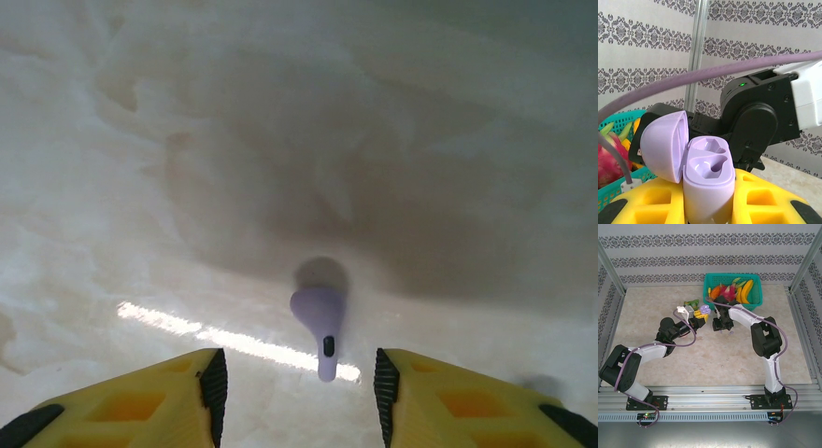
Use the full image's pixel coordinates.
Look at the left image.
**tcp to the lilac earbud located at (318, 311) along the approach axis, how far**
The lilac earbud located at (318, 311) is 1.4 cm ahead.

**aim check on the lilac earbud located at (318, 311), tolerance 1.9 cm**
yes

